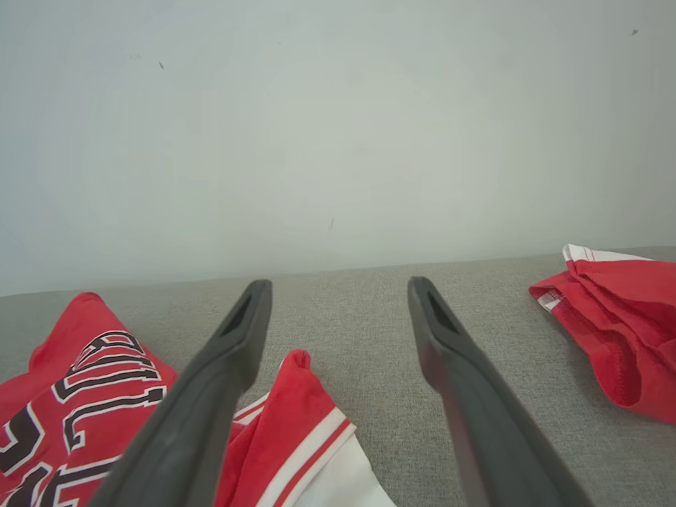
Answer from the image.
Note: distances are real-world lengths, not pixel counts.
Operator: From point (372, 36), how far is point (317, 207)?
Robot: about 22.0 cm
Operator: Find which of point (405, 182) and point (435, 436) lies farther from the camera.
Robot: point (405, 182)
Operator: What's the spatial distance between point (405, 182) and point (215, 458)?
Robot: about 43.0 cm
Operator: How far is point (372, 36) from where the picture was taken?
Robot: about 38.1 cm
